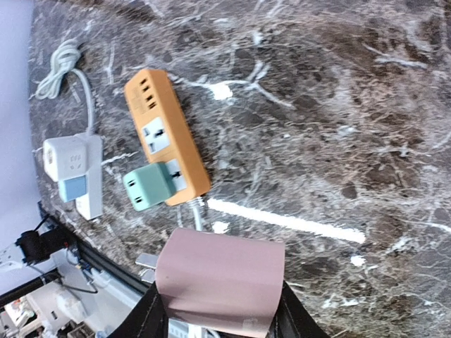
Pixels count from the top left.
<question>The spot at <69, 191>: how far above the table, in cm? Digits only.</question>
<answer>6.6</answer>
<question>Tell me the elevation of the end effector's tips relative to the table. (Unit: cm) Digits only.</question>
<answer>15.6</answer>
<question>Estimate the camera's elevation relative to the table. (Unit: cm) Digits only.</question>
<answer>22.2</answer>
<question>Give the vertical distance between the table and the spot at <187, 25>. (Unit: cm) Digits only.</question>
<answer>0.0</answer>
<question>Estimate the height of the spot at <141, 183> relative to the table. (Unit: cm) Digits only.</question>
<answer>7.3</answer>
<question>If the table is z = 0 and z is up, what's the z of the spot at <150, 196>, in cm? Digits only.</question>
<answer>6.9</answer>
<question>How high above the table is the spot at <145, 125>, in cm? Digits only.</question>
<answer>3.1</answer>
